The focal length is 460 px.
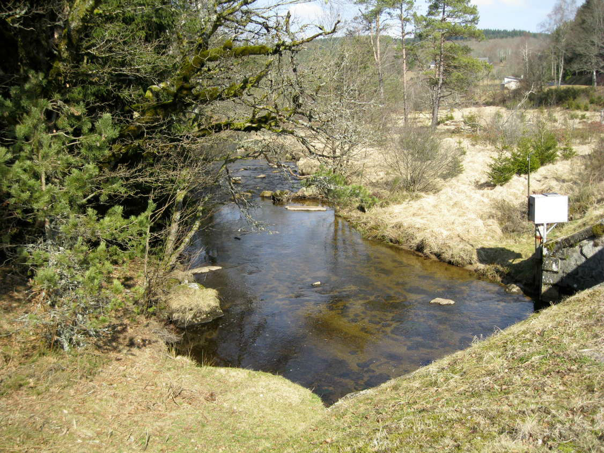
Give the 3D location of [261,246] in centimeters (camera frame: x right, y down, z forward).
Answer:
(-143, 70, 1631)

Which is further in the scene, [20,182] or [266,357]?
[266,357]

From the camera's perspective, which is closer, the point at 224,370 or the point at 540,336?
the point at 540,336

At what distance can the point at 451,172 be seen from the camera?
71.3ft

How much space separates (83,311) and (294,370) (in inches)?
155

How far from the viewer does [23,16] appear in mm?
7750

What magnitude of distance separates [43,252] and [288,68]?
7296 mm

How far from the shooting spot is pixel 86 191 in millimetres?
6641

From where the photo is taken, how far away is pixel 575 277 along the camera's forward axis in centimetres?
1095

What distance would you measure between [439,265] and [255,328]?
7.11 m

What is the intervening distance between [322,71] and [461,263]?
7.78 m

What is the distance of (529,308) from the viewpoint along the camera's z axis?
1152cm

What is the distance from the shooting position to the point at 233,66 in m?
10.5

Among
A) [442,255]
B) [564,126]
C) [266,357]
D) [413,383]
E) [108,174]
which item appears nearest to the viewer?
[413,383]

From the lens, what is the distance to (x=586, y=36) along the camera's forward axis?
41000 millimetres

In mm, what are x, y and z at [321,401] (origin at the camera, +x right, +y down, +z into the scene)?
(311, 2868, 7539)

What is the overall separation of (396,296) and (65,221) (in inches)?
343

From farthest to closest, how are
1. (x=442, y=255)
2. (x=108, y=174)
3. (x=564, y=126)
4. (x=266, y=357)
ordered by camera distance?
(x=564, y=126)
(x=442, y=255)
(x=266, y=357)
(x=108, y=174)

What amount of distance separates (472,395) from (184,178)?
23.6 ft

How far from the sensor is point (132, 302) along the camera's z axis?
769 centimetres

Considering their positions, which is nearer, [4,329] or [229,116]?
[4,329]

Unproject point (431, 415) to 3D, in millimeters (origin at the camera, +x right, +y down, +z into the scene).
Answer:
(1389, 2039, 4965)

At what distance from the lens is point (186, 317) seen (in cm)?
1067
